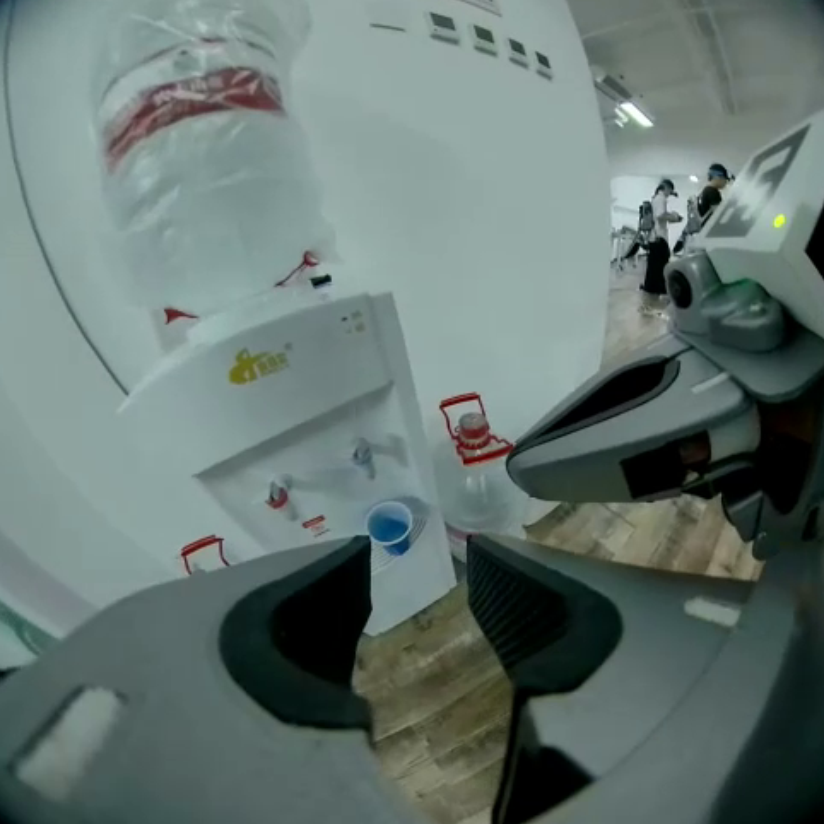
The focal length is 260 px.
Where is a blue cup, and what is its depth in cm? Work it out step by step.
Location: (388, 523)
Opposite edges: (389, 501), (389, 553)
Apparent size = 553 - 501 = 52 px
True size ~ 8.0 cm
Depth = focal length * true size / apparent size = 260 * 8.0 / 52 = 40.0 cm
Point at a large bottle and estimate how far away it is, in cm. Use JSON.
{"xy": [214, 253], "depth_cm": 19.3}
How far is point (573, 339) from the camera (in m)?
0.941
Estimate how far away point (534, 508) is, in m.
0.782
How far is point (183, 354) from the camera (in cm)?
18.5
